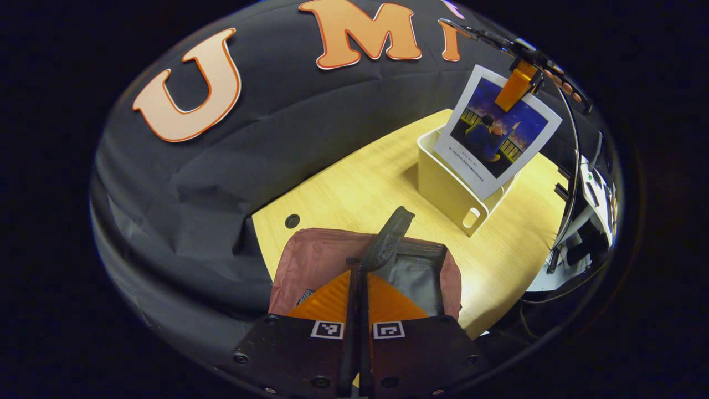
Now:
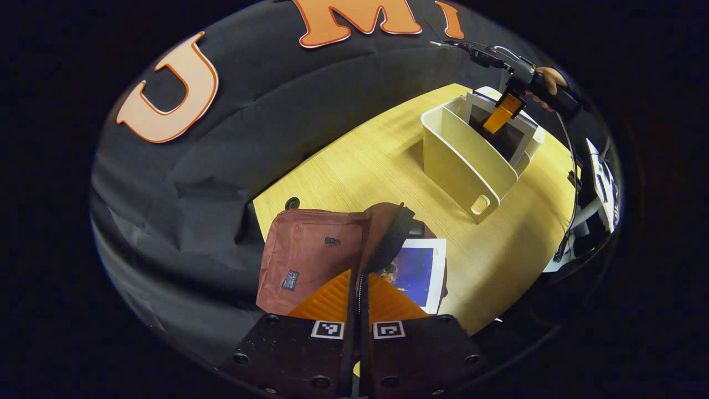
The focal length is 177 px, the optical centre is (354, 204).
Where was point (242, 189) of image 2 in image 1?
[243, 202]
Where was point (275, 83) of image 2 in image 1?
[290, 102]
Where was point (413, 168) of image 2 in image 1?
[408, 189]
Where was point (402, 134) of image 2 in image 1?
[398, 159]
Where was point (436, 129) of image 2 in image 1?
[431, 151]
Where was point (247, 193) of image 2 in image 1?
[248, 208]
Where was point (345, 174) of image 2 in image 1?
[345, 194]
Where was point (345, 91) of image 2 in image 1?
[350, 116]
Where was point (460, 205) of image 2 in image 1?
[452, 220]
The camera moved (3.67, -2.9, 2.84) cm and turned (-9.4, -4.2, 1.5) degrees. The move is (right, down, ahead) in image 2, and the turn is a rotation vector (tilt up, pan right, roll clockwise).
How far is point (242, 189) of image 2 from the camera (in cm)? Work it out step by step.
In image 1: (243, 202)
Lens distortion: too large to triangulate
Depth by eye ≈ 52.0 cm
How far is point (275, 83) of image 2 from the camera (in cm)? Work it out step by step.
In image 1: (290, 102)
Lens distortion: too large to triangulate
Depth by eye ≈ 27.8 cm
